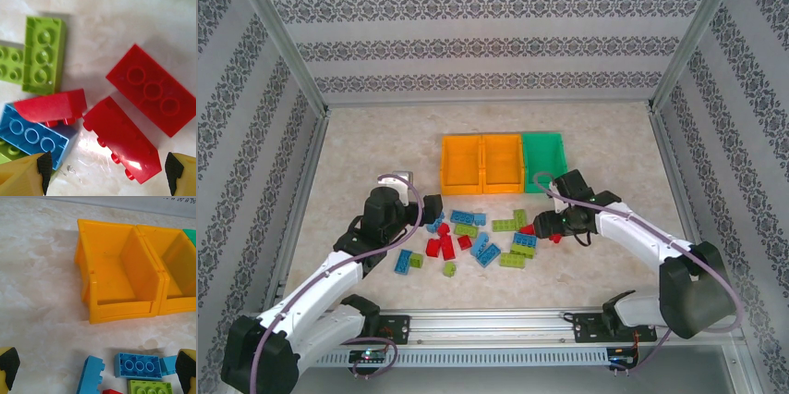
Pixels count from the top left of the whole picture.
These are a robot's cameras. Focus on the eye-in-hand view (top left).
[request] Give me the range from the camera to the spot at pixel (172, 173).
[reply] Approx. 8.2 cm
[request] How far do you reckon the spot at pixel (42, 116) is from the blue brick at (30, 135)?
[reply] Approx. 3.3 cm
[request] Could you tell me how far apart the spot at pixel (137, 160) and the spot at pixel (154, 139) really are?
[reply] Approx. 3.1 cm
[request] what's the real distance the spot at pixel (139, 117) to the spot at pixel (178, 185)
[reply] Approx. 6.7 cm
